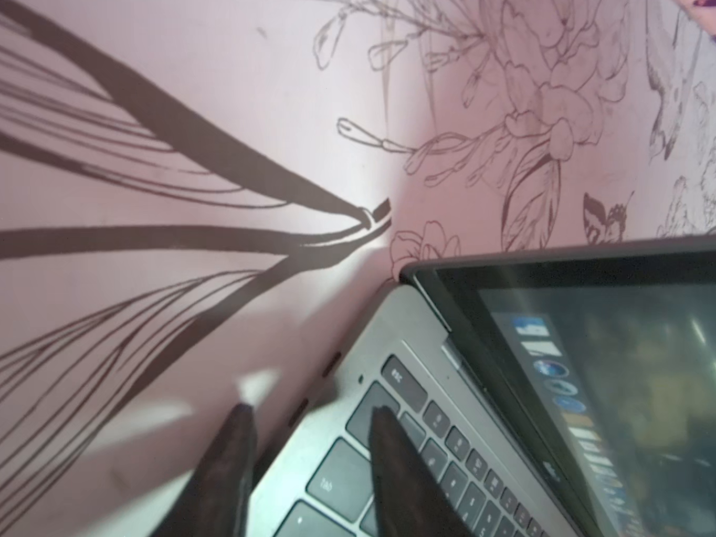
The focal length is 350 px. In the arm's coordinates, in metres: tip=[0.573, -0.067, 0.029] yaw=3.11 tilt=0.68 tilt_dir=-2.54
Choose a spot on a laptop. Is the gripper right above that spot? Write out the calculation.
Laptop: pixel (607, 388)
Spot straight below the gripper: (312, 422)
Gap right in the image ≈ 0.083 m
Gap up in the image ≈ 0.003 m
Image right, in the arm's axes = (cos(yaw), sin(yaw)) = (cos(3.11), sin(3.11)) = (-1.000, 0.032)
Image up, in the arm's axes = (-sin(yaw), cos(yaw)) = (-0.032, -1.000)
Move = gap right * image right + gap up * image up = 0.083 * (-1.000, 0.032) + 0.003 * (-0.032, -1.000) = (-0.083, 0.000) m
Goal = tip + move = (0.573, -0.067) + (-0.083, 0.000) = (0.490, -0.067) m
Distance to move = sqrt((-0.083)^2 + 0.000^2) = 0.083 m
Lined up (within 0.02 m)? 0.083 >= 0.02, so no
